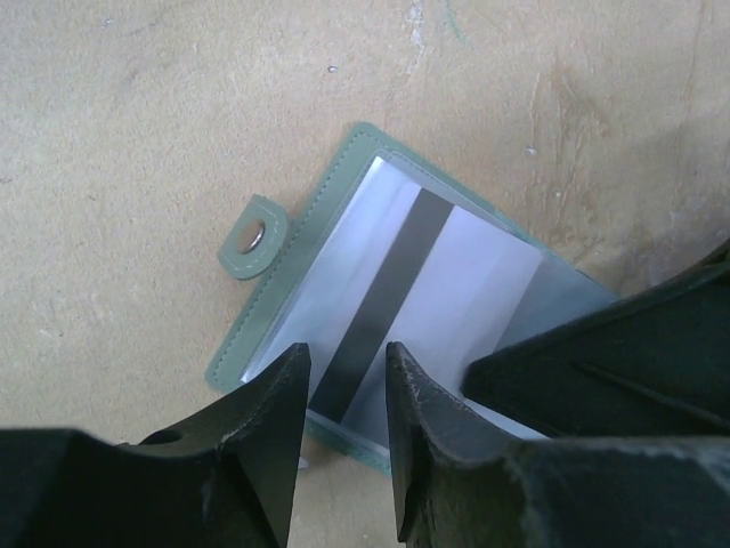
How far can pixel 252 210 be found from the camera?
14.3cm

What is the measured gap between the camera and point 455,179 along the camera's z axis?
163mm

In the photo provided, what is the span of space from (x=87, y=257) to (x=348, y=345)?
3.52 inches

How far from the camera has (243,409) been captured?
0.287 ft

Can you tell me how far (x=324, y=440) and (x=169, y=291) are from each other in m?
0.074

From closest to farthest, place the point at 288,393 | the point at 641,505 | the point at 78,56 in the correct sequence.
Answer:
the point at 641,505 → the point at 288,393 → the point at 78,56

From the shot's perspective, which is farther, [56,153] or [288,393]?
[56,153]

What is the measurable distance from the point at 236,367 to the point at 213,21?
115mm

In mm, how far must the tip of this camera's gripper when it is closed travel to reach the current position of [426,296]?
34

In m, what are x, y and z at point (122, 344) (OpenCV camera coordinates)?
(-0.082, 0.022, 0.145)

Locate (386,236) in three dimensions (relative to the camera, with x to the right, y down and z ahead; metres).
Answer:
(0.005, -0.014, 0.153)

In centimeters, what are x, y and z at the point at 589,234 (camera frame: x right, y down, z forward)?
(8.7, -1.7, 17.6)

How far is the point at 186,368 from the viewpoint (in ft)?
0.490

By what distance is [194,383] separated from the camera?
0.150 meters

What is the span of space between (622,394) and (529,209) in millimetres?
75

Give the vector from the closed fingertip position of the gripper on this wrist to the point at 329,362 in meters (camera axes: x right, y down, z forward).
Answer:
(-0.006, 0.004, 0.004)

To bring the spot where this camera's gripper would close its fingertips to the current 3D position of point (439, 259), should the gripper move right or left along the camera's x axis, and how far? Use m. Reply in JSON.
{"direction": "right", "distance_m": 0.032}

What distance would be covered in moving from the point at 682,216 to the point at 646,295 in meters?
0.090

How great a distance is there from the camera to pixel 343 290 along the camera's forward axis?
0.496 ft

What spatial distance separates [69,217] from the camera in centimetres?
14.0

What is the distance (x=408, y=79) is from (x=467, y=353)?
0.100 metres

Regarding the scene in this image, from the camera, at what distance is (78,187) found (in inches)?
5.49

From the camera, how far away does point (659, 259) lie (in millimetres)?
183

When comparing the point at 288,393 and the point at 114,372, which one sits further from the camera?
the point at 114,372

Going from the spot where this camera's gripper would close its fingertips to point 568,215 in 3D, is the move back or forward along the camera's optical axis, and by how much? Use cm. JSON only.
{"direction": "forward", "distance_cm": 2.5}

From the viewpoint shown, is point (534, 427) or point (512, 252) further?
point (512, 252)

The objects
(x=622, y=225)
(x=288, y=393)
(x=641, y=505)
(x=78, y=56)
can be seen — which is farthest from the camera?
(x=622, y=225)
